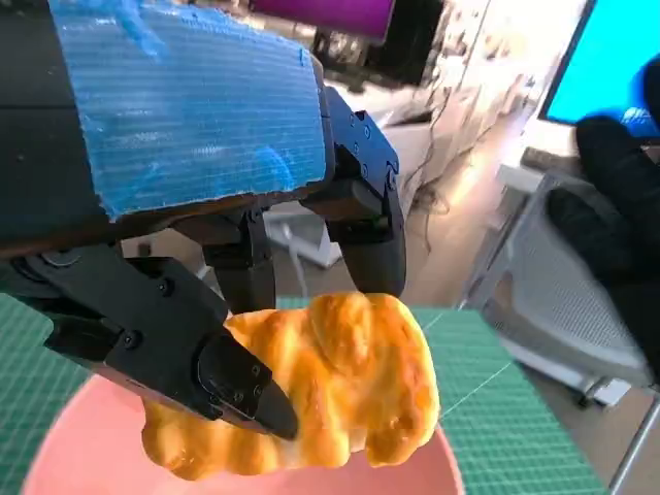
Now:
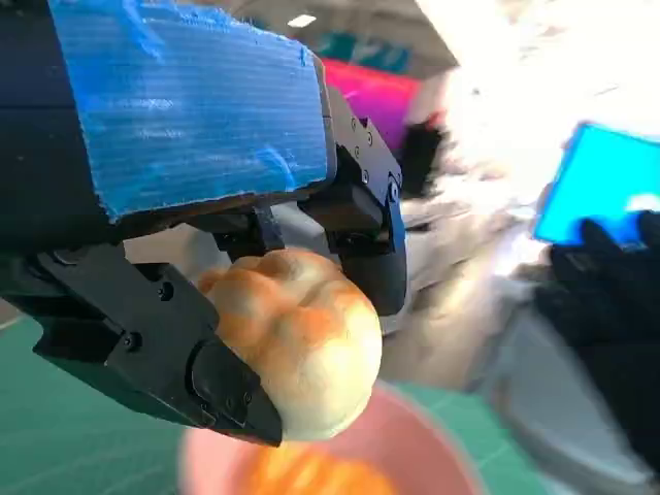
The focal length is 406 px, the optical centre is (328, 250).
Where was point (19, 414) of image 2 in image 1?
out of view
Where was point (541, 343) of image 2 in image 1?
[550, 237]
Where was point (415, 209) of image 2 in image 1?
[412, 96]
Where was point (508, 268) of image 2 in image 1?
[517, 155]
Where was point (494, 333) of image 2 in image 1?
[499, 228]
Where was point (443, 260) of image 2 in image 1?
[445, 152]
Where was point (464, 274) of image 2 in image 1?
[468, 165]
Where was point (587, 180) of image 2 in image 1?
[613, 40]
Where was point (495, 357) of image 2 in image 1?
[499, 254]
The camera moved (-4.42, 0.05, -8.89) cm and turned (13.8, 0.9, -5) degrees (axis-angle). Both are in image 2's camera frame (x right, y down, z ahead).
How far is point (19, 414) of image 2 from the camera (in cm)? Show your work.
In image 1: out of view, so can't triangulate
Estimated depth: about 31.6 cm
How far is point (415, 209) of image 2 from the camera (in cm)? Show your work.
In image 1: (412, 96)
Lens distortion: small
With the camera's turn undone = (412, 96) rotated by (-13.8, -0.9, 5) degrees = (409, 208)
Disparity in x = 409 - 415 = -6 px, too small to triangulate
Estimated depth: about 181.7 cm
